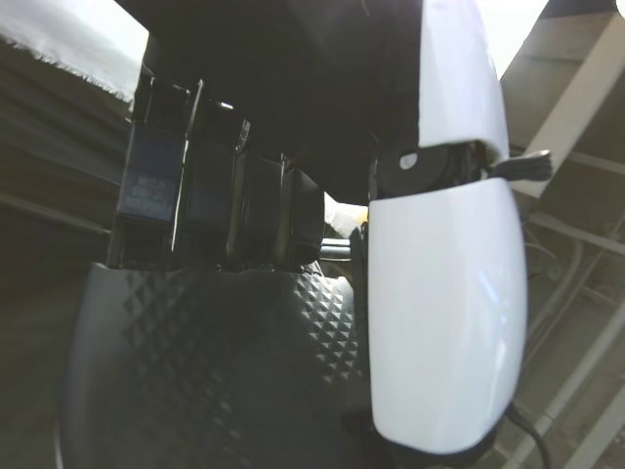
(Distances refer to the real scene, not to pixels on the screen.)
The distance from point <571, 425> to point <557, 257> is 1.09 m.
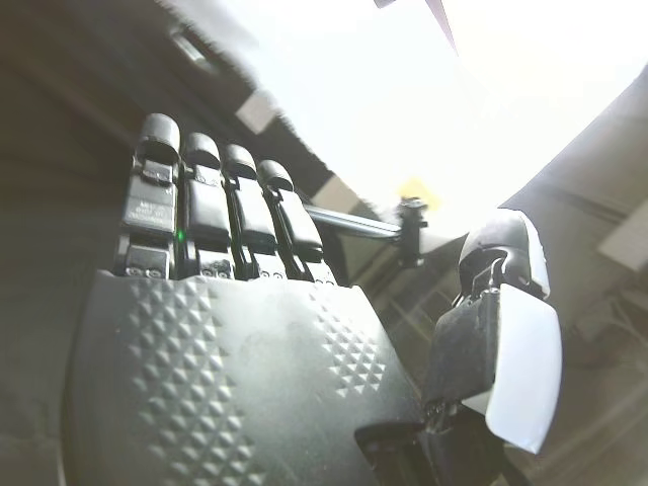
The distance from point <319, 99> to point <575, 432> is 2.37 m.
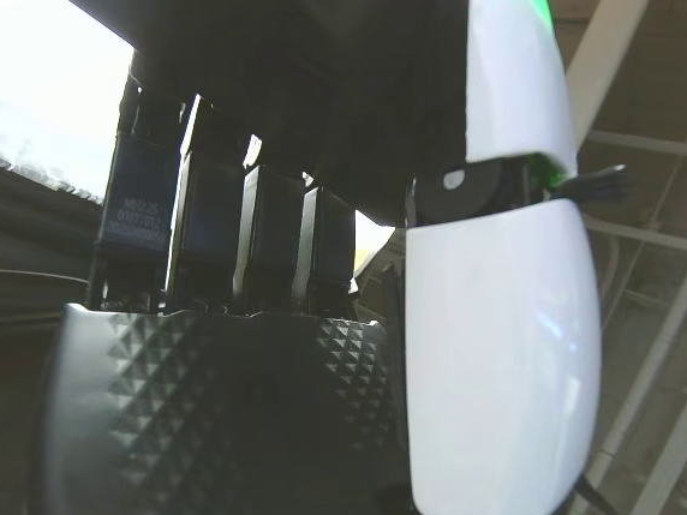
The distance from point <93, 185> to point <0, 138> is 0.07 m.
